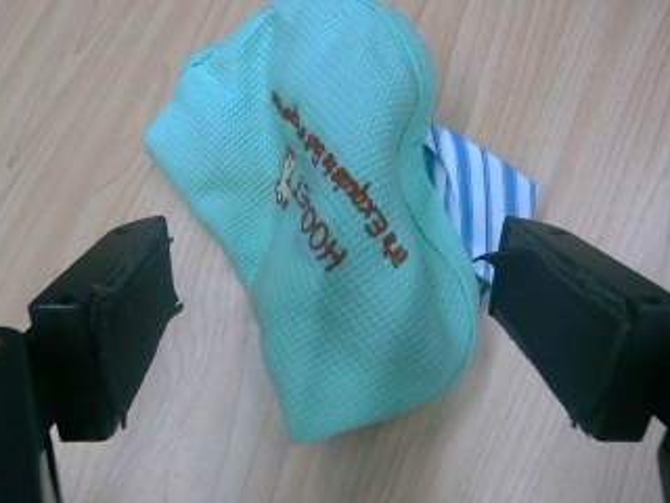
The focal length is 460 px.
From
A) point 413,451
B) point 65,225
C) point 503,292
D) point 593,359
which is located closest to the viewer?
point 593,359

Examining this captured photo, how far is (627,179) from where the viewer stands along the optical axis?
0.185m

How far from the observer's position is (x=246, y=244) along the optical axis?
0.634ft

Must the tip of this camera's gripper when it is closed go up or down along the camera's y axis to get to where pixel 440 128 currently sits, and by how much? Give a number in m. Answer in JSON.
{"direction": "up", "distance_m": 0.051}

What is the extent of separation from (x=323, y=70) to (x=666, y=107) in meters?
0.139

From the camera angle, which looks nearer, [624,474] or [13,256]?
[624,474]

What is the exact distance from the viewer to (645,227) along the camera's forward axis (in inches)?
7.05

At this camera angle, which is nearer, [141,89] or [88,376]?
[88,376]

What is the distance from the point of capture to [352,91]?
0.156 meters

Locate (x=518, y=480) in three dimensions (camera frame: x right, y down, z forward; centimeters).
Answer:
(6.3, 7.9, 16.1)

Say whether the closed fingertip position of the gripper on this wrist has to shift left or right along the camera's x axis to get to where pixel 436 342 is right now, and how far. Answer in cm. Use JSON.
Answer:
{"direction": "right", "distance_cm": 3.2}

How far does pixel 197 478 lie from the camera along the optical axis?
17.6cm

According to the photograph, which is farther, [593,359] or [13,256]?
[13,256]

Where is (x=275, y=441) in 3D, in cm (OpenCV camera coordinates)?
(-2.4, 7.4, 17.6)

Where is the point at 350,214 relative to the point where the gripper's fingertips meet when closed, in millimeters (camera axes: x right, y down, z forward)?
(4, -14, 31)

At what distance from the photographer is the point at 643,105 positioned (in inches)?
7.59

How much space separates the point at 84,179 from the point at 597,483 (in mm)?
255

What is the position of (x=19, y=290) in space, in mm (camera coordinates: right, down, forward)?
(-158, 19, 214)

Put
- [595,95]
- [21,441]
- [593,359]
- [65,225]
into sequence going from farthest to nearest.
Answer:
[65,225]
[595,95]
[593,359]
[21,441]

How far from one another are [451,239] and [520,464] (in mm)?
81

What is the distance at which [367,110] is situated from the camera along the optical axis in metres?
0.152

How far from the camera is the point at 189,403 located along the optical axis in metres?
0.185

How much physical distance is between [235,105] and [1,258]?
147mm

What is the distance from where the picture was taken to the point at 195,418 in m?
0.183

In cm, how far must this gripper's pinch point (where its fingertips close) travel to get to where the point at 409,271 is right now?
4.0

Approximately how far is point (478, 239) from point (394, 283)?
55mm

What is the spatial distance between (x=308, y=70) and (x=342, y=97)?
0.080 feet
